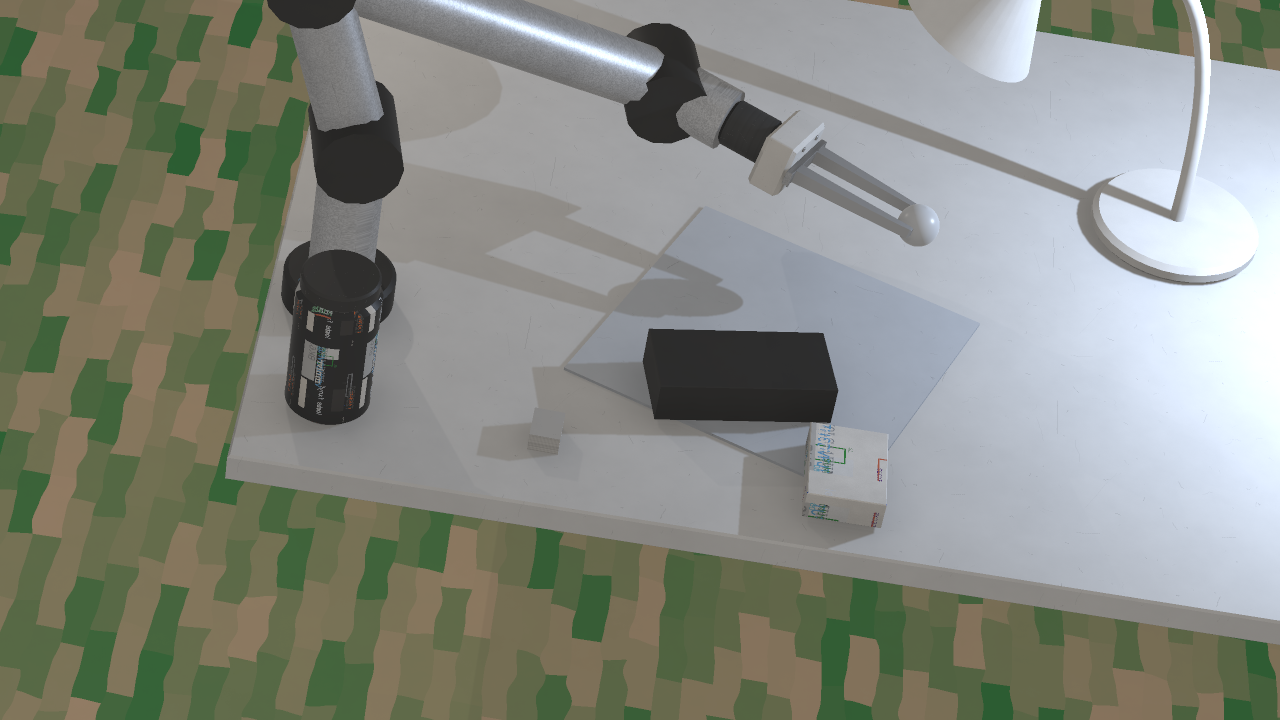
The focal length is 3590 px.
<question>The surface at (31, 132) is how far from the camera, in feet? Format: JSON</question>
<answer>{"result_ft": 14.0}</answer>
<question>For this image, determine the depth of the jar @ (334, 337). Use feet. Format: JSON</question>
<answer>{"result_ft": 9.6}</answer>
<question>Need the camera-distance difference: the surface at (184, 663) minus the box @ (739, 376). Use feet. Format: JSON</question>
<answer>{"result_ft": 1.9}</answer>
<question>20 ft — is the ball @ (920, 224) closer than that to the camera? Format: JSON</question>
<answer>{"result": true}</answer>
